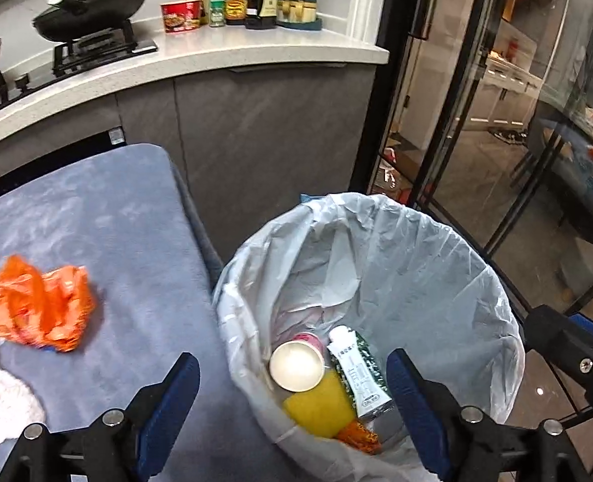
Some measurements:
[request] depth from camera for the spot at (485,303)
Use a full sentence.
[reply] Looking through the camera, the spot at (485,303) is about 244 mm away.
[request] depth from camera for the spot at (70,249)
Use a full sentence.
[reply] Looking through the camera, the spot at (70,249) is about 228 mm away.
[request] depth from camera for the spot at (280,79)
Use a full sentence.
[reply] Looking through the camera, the spot at (280,79) is about 621 mm away.
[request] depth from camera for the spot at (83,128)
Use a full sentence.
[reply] Looking through the camera, the spot at (83,128) is about 470 mm away.
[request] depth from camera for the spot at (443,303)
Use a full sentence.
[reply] Looking through the camera, the spot at (443,303) is about 296 mm away.
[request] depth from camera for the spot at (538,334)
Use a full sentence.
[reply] Looking through the camera, the spot at (538,334) is about 92 mm away.
